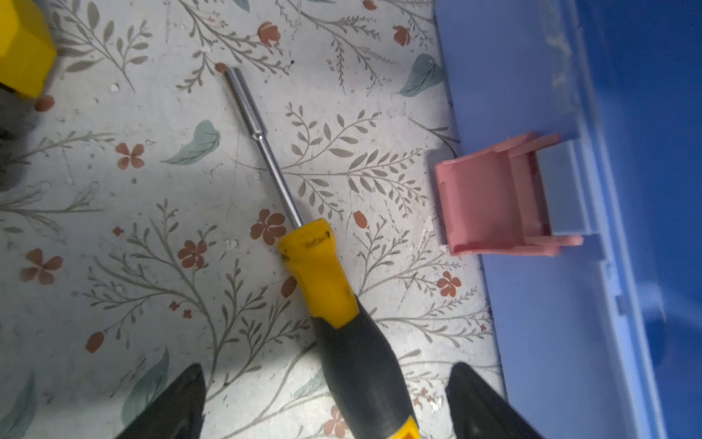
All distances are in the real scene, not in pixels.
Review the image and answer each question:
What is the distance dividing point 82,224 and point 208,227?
0.167 feet

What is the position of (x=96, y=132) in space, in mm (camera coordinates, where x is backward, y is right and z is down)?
(-119, -112, -36)

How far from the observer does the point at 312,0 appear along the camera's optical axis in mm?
156

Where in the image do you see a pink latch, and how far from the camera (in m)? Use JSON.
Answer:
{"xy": [491, 196], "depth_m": 0.148}

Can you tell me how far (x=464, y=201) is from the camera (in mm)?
161

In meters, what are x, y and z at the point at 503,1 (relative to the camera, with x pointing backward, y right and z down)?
(-0.132, 0.066, -0.089)

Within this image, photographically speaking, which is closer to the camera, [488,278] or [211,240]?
[211,240]

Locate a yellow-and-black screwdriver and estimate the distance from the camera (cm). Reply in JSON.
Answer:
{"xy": [342, 313], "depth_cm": 12.6}

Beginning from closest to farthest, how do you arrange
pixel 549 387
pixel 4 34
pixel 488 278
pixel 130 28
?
pixel 4 34 → pixel 130 28 → pixel 549 387 → pixel 488 278

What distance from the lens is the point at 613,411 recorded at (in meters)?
0.116

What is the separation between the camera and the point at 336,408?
14.7 centimetres

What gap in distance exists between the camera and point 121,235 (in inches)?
4.75

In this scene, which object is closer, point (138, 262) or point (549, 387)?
point (138, 262)

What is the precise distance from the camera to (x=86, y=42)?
0.120 m

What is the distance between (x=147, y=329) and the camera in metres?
0.122

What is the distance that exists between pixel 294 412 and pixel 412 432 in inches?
2.13

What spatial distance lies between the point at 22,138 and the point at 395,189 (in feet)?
0.562

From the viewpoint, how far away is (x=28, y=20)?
0.099 metres

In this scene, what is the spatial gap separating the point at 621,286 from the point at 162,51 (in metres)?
0.207
